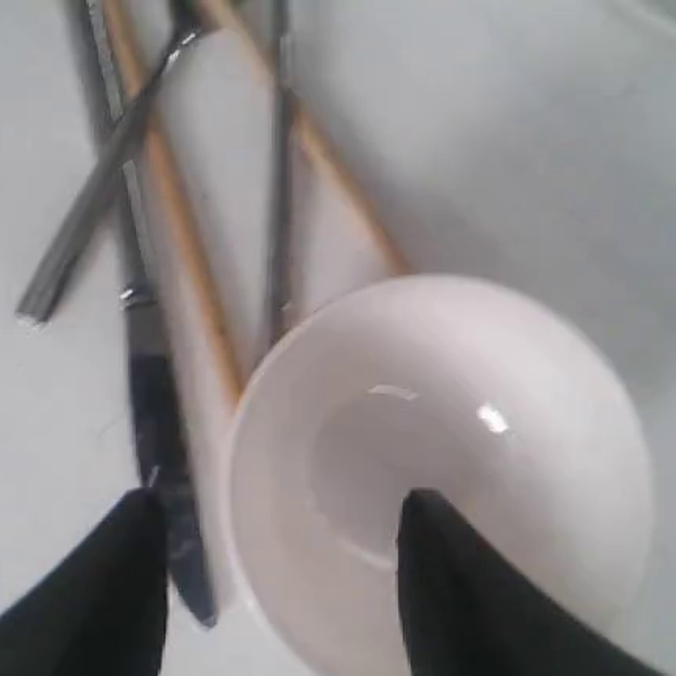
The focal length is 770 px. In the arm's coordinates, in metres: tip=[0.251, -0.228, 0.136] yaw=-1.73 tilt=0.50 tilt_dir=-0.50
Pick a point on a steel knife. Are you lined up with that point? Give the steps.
Steel knife: at (160, 439)
Spot straight below the gripper: (228, 499)
Gap right in the picture ≈ -0.015 m
Gap up in the picture ≈ 0.014 m
Picture right, in the arm's axes = (cos(yaw), sin(yaw)) = (cos(-1.73), sin(-1.73)) = (-0.159, -0.987)
Picture up, in the arm's axes = (-sin(yaw), cos(yaw)) = (0.987, -0.159)
Move = gap right * picture right + gap up * picture up = -0.015 * (-0.159, -0.987) + 0.014 * (0.987, -0.159) = (0.016, 0.013) m
New position = tip + move = (0.251, -0.228) + (0.016, 0.013) = (0.267, -0.215) m
Distance to move = sqrt(0.016^2 + 0.013^2) = 0.021 m
Lined up (within 0.02 m)? 0.021 >= 0.02, so no
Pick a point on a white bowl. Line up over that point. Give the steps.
White bowl: at (448, 470)
Spot straight below the gripper: (228, 499)
Gap right in the picture ≈ 0.070 m
Gap up in the picture ≈ 0.004 m
Picture right, in the arm's axes = (cos(yaw), sin(yaw)) = (cos(-1.73), sin(-1.73)) = (-0.159, -0.987)
Picture up, in the arm's axes = (-sin(yaw), cos(yaw)) = (0.987, -0.159)
Move = gap right * picture right + gap up * picture up = 0.070 * (-0.159, -0.987) + 0.004 * (0.987, -0.159) = (-0.007, -0.070) m
New position = tip + move = (0.251, -0.228) + (-0.007, -0.070) = (0.244, -0.298) m
Distance to move = sqrt((-0.007)^2 + (-0.070)^2) = 0.070 m
Lined up before the move (within 0.02 m)? 0.070 >= 0.02, so no
